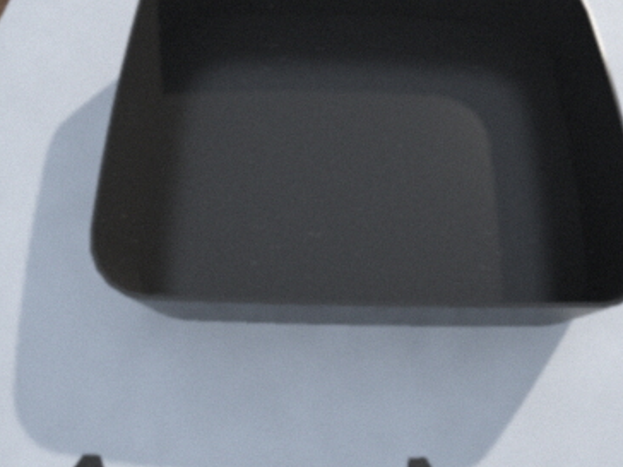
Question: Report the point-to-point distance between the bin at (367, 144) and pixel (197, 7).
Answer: 14.4 cm

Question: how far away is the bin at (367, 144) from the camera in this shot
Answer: 28.0 cm

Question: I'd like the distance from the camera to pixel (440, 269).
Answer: 25.7 cm

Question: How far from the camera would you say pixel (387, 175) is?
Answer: 27.4 cm

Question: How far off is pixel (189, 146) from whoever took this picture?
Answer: 28.1 cm

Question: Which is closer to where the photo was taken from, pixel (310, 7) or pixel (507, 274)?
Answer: pixel (507, 274)

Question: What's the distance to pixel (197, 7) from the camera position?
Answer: 29.8 cm

